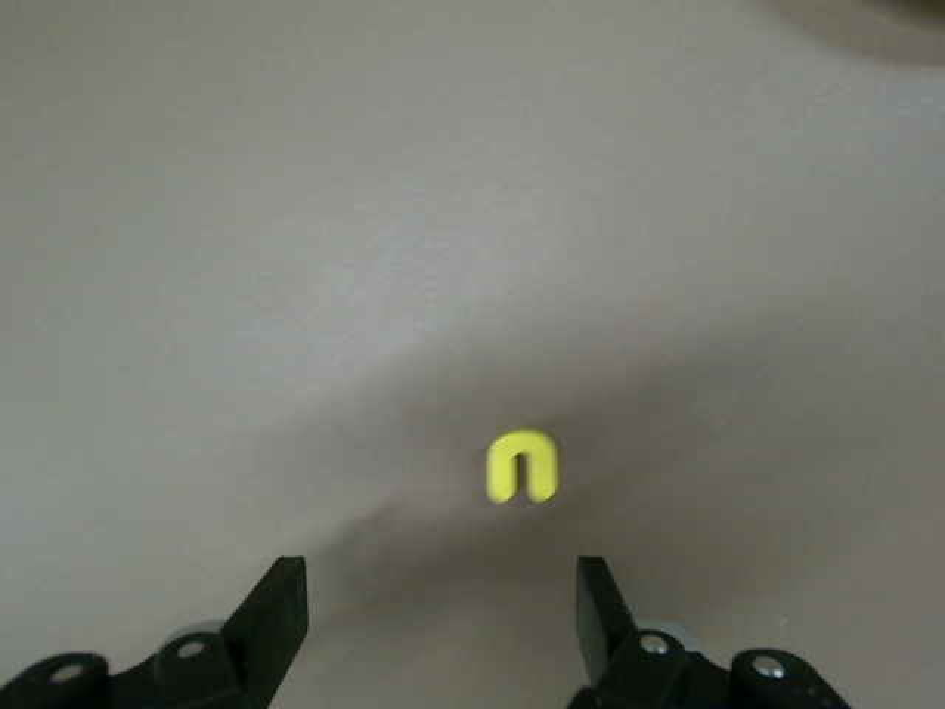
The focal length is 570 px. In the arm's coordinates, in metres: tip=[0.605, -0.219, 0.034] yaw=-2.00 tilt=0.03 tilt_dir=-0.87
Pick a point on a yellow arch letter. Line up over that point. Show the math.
Yellow arch letter: pixel (521, 442)
Spot straight below the gripper: (447, 523)
Error right in the picture ≈ 0.027 m
Error up in the picture ≈ 0.030 m
Picture right, in the arm's axes = (cos(yaw), sin(yaw)) = (cos(-2.00), sin(-2.00)) = (-0.416, -0.909)
Picture up, in the arm's axes = (-sin(yaw), cos(yaw)) = (0.909, -0.416)
Move = error right × picture right + error up × picture up = 0.027 × (-0.416, -0.909) + 0.030 × (0.909, -0.416) = (0.016, -0.037) m
Goal = tip + move = (0.605, -0.219) + (0.016, -0.037) = (0.621, -0.256) m
Distance to move = √(0.016² + (-0.037)²) = 0.040 m
Lined up before the move (within 0.02 m)? 0.040 ≥ 0.02, so no
